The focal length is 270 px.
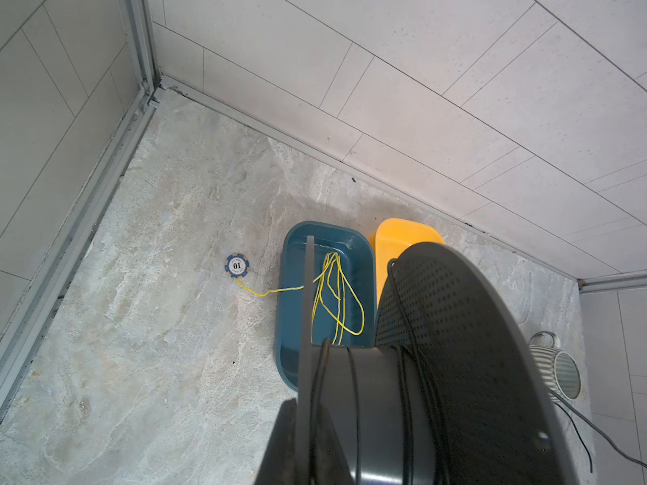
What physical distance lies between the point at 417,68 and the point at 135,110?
1.539ft

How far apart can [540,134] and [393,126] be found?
0.751 ft

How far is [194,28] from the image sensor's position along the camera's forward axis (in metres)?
0.42

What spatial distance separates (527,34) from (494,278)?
0.47 meters

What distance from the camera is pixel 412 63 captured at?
419 millimetres

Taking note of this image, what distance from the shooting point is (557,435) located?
7.4 cm

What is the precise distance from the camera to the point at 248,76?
476 mm

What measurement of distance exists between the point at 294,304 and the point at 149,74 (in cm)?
46.3

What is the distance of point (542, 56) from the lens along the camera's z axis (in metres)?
0.39

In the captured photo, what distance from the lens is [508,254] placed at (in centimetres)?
73.1

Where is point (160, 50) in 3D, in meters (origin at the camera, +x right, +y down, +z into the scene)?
(-0.283, -0.309, 0.459)

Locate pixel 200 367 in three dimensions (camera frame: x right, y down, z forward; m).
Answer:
(-0.181, 0.172, 0.374)

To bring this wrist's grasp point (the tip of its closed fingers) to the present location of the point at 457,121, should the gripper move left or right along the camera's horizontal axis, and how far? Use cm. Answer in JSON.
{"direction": "right", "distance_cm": 23.2}

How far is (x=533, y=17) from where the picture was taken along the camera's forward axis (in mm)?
357

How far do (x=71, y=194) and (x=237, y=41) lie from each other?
1.115 ft

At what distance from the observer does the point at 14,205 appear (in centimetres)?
29.6

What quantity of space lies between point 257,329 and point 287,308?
0.06m

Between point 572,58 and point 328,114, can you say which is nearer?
point 572,58

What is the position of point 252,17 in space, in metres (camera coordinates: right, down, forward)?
(-0.105, -0.300, 0.398)

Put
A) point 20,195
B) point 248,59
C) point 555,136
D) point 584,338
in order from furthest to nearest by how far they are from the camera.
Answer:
point 584,338
point 555,136
point 248,59
point 20,195

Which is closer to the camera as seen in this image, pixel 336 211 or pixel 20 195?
pixel 20 195

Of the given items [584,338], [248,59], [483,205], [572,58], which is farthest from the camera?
[584,338]

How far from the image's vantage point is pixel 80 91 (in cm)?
35.4

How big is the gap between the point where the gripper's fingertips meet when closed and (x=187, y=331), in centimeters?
35.4

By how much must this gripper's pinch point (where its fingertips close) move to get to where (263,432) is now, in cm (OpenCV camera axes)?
(-8.1, 21.1, 29.5)

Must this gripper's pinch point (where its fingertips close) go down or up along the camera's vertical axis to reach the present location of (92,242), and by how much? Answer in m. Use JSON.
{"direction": "up", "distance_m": 0.056}

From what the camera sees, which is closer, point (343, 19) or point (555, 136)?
point (343, 19)
